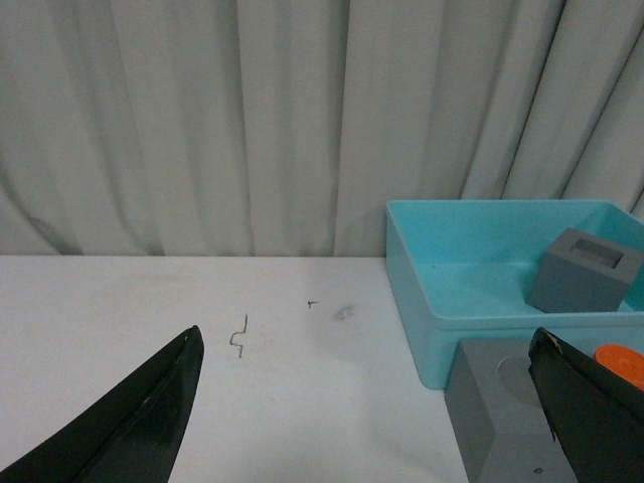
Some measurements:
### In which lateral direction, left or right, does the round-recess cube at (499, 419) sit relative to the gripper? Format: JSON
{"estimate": "right"}

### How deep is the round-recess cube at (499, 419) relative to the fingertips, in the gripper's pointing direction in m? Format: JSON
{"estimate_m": 0.105}

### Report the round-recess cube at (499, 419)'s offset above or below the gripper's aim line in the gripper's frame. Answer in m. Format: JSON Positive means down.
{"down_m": 0.176}

